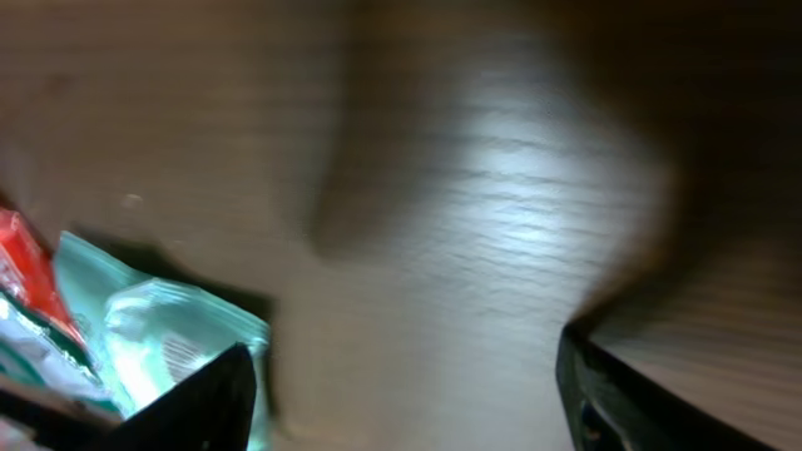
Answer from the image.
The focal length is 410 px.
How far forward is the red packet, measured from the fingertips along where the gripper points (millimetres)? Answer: 72
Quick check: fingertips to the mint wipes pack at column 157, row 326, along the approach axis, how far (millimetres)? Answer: 35
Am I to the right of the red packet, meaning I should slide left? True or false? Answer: true
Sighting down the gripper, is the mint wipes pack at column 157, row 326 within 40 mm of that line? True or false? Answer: false
